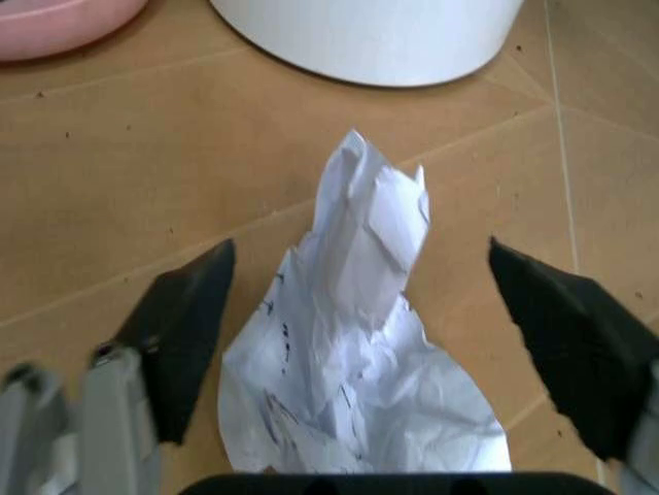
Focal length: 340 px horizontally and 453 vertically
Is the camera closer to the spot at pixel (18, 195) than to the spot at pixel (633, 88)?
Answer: yes
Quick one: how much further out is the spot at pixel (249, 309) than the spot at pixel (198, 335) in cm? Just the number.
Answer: 9.3
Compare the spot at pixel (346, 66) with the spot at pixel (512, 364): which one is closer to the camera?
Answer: spot at pixel (512, 364)
